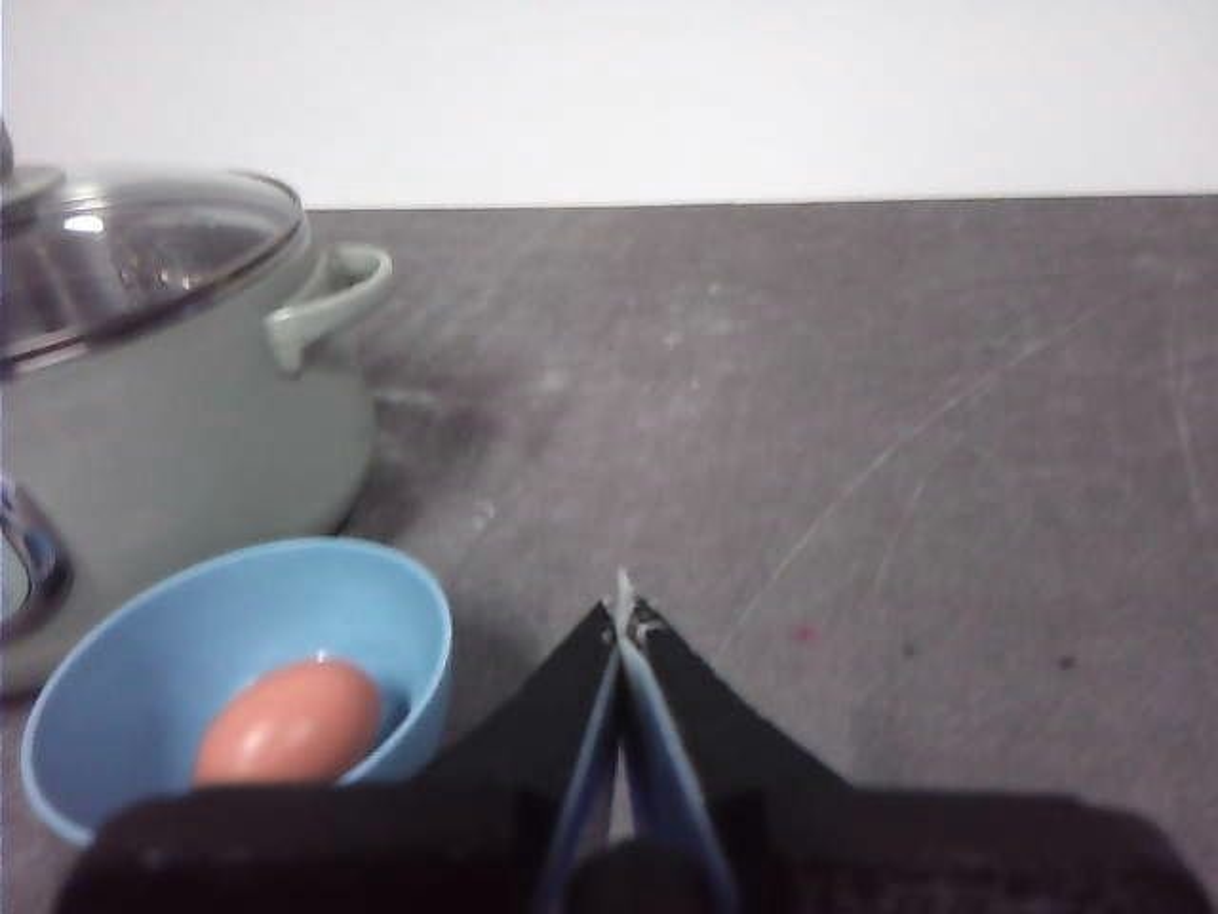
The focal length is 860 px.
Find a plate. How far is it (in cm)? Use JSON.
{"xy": [250, 657], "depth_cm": 30.3}
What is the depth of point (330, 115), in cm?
79.3
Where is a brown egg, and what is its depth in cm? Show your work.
Position in the image: (292, 720)
Edge pixels: (212, 724), (379, 719)
Size in pixels = √((379 - 212)² + (724 - 719)²) = 167 px
Actual size ≈ 5.0 cm
Depth = focal length × actual size / size in pixels = 860 × 5.0 / 167 = 25.7 cm
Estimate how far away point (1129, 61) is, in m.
0.64
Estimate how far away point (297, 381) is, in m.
0.33
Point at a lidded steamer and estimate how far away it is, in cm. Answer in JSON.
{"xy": [181, 429], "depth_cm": 29.1}
